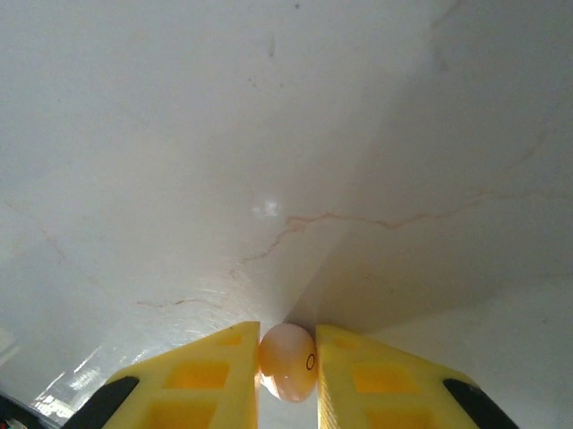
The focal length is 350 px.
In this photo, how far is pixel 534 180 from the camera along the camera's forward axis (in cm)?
5.3

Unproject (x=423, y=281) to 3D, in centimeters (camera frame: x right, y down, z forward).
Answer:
(2.9, 1.4, 7.2)

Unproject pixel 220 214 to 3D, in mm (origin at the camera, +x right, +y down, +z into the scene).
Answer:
(-15, 0, 86)

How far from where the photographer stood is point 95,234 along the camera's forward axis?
4.58 inches

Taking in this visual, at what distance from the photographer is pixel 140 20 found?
0.068 metres

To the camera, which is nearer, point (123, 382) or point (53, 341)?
point (123, 382)

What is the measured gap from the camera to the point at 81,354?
18.9 centimetres

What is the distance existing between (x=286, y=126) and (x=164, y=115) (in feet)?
0.097

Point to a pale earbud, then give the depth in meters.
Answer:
(287,365), 0.084 meters

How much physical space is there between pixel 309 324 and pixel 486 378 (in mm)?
43

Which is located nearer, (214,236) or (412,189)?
(412,189)

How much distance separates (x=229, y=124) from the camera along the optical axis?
72mm

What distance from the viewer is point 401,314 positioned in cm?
7.9

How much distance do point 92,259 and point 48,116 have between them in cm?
5.4

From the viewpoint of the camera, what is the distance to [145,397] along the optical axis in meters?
0.058

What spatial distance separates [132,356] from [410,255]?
141 mm

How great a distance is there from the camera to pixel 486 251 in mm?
63

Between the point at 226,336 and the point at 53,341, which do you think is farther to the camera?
the point at 53,341
